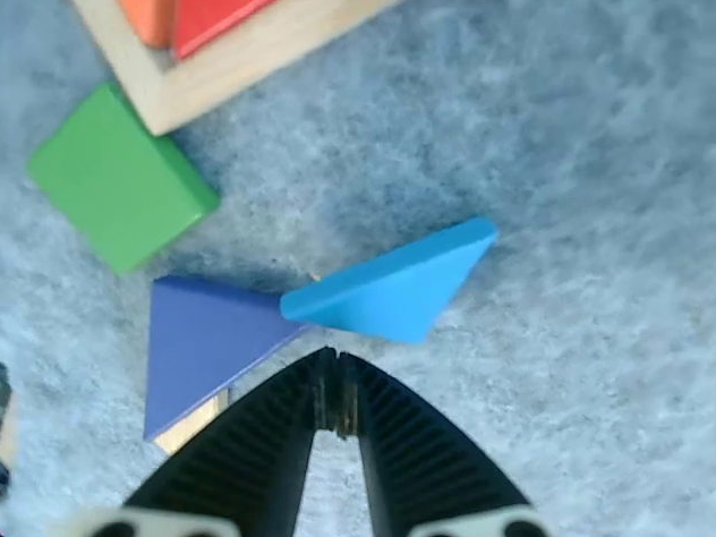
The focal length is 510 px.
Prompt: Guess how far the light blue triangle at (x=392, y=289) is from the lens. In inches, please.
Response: 4.3

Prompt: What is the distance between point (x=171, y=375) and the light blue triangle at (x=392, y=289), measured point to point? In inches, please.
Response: 2.7

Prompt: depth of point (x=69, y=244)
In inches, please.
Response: 5.7

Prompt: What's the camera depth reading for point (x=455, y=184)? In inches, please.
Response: 4.3

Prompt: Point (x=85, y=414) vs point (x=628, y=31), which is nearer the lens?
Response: point (x=628, y=31)

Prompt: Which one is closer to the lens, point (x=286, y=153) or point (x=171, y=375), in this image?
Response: point (x=286, y=153)

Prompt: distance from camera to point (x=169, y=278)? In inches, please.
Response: 5.3

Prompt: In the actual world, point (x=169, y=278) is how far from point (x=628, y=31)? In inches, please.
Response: 4.6

